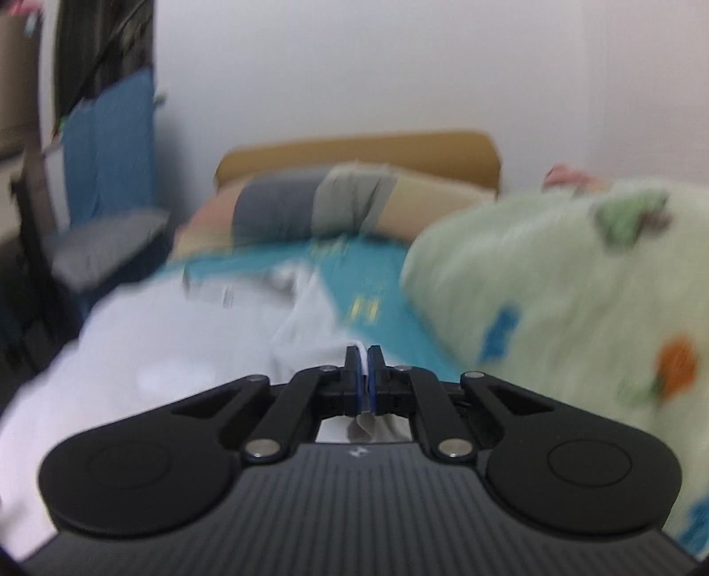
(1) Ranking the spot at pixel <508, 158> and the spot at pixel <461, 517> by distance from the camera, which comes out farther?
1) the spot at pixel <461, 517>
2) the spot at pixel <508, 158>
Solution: 2
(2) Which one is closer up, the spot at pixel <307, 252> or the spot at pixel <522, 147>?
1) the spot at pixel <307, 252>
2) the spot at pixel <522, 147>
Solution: 1
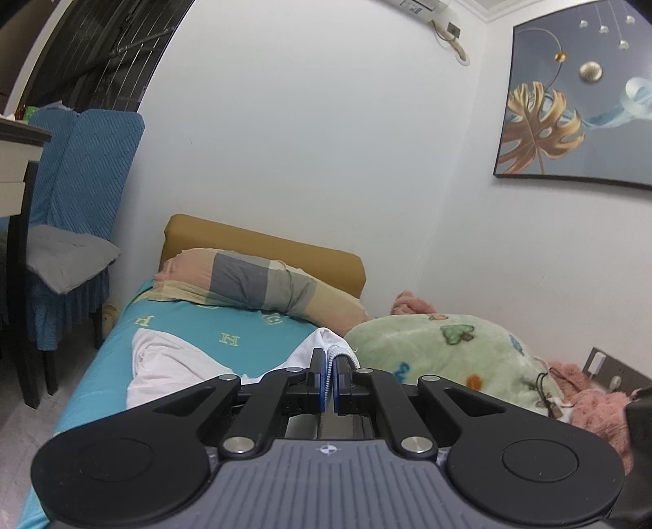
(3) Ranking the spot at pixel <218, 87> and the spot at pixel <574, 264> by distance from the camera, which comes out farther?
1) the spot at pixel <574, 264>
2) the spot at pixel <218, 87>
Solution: 2
